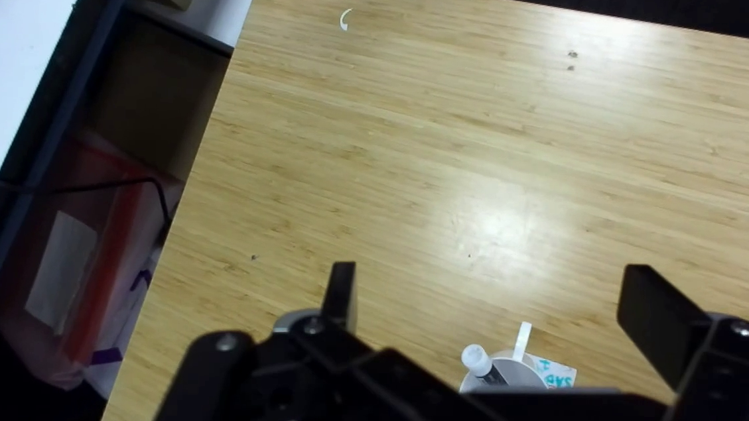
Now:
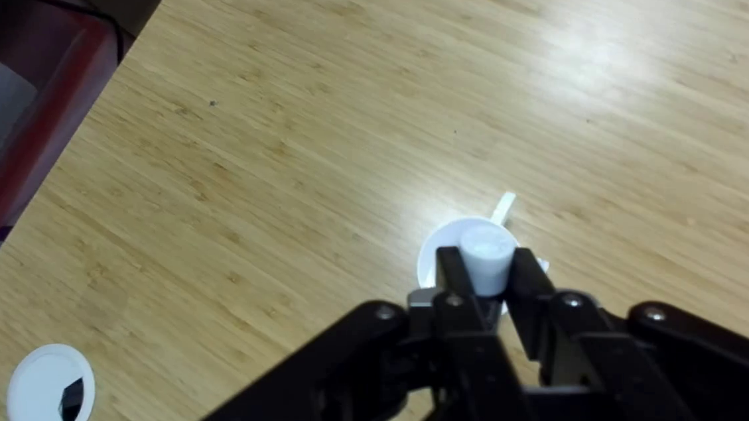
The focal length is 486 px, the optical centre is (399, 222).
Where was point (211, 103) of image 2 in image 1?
[253, 257]
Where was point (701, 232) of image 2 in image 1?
hidden
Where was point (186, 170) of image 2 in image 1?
[243, 321]
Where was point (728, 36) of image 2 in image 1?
[705, 129]
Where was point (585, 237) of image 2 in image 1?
[603, 340]
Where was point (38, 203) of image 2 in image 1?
[129, 367]
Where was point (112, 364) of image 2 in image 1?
out of view
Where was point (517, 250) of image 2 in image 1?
moved
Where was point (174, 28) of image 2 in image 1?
[207, 192]
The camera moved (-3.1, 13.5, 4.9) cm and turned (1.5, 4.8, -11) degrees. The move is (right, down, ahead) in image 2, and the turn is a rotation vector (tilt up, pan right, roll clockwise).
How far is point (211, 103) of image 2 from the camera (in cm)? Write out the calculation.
Same point in image 1: (253, 257)
Lens distortion: small
With the camera's turn undone = (253, 257) rotated by (-1.5, -4.8, 11) degrees = (202, 238)
Shift in y = 238 − 103 = 135 px
Pixels from centre = 238 − 222 = 16 px
Depth = (focal length × move down − pixels from centre × move ahead) ÷ shift = (486 × 13.5 − 16 × 4.9) ÷ 135 = (6561 − 78.4) ÷ 135 = 6482.6 ÷ 135 = 48.0 cm
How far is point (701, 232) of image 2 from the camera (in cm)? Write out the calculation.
Same point in image 1: hidden, so can't triangulate
Depth ≈ 38.4 cm
